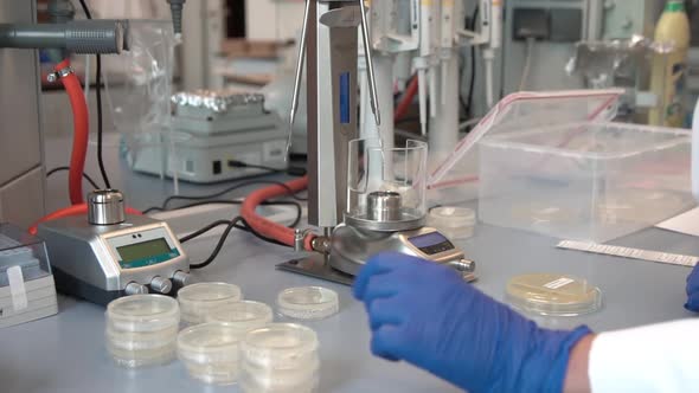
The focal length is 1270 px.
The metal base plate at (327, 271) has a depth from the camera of 1.39 m.
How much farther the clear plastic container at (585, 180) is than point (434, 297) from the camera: 0.49 m.
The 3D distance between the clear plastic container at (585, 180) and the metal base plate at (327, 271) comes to 0.37 m.
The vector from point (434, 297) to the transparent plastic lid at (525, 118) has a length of 0.72 m.
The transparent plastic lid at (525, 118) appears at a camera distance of 1.74 m.
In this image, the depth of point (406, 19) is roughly 1.73 m.
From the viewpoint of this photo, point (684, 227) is 1.60 m away.
